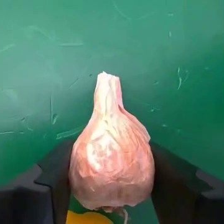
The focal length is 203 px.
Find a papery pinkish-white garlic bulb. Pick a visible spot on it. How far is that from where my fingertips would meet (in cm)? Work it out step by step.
Where the fingertips would meet: at (113, 147), depth ≈ 10.9 cm
Papery pinkish-white garlic bulb: at (110, 155), depth ≈ 8.4 cm
Forward = object depth - fingertip depth = 8.4 - 10.9 = -2.5 cm
Right of the fingertips ≈ -0.4 cm
Down from the fingertips ≈ -0.1 cm
Total distance = √(forward² + right² + down²) = √((-2.5)² + (-0.4)² + (-0.1)²) = 2.5 cm
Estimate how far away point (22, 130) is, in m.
0.121
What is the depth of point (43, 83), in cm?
12.0
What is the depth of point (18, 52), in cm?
11.9
